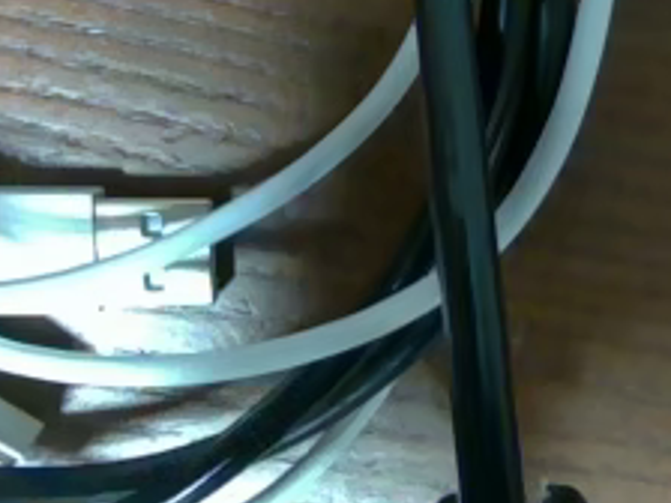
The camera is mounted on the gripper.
What's the camera's distance to the spot at pixel (184, 247)?
[A] 7 cm
[B] 11 cm
B
Tell me how far it is between the spot at pixel (127, 112) and the spot at pixel (600, 492).
[A] 7 cm
[B] 4 cm
A
How far back from the lens is the spot at pixel (304, 444)?
[A] 23 cm
[B] 12 cm
[C] 44 cm
B
